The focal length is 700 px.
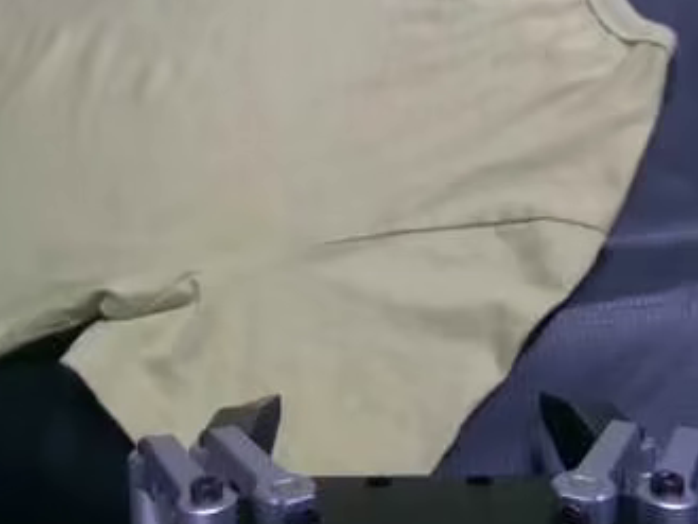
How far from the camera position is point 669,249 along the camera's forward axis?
27.1 cm

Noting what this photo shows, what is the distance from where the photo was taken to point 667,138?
1.007ft

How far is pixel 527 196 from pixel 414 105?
92mm

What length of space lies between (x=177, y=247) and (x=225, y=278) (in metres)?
0.04

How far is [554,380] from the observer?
25.1 centimetres

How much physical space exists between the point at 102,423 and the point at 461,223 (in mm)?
170

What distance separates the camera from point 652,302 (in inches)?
10.19

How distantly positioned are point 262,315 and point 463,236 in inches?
3.63

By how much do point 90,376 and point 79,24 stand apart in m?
0.34

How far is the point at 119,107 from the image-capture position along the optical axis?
1.427ft

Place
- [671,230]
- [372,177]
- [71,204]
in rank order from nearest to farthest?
[671,230] → [372,177] → [71,204]

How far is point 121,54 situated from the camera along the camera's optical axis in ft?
1.57

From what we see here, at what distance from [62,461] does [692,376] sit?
9.45 inches

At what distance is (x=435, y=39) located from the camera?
39.7 centimetres

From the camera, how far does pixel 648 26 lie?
1.177ft

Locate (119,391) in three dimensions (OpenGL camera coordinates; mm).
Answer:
(-91, -51, -283)

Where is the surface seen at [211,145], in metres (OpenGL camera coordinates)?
(-0.075, 0.064, -0.385)

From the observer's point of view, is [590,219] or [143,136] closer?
[590,219]

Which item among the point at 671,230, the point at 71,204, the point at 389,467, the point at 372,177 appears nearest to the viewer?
the point at 389,467

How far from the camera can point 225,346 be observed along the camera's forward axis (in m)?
0.29

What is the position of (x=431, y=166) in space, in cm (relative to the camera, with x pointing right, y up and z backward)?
(4.0, 4.6, -33.1)

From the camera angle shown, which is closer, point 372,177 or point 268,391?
point 268,391

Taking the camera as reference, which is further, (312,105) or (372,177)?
(312,105)
